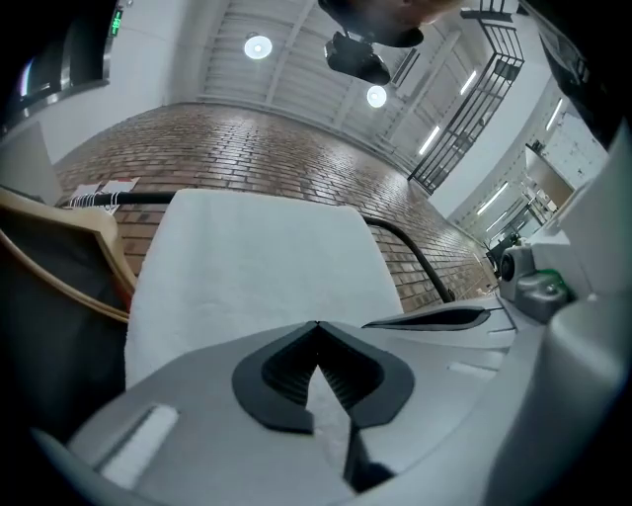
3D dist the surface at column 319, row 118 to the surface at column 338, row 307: 4361 mm
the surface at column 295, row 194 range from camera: 710 mm
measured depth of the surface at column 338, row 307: 188 mm
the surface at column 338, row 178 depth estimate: 1085 mm
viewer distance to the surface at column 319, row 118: 2939 mm
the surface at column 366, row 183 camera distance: 1324 mm
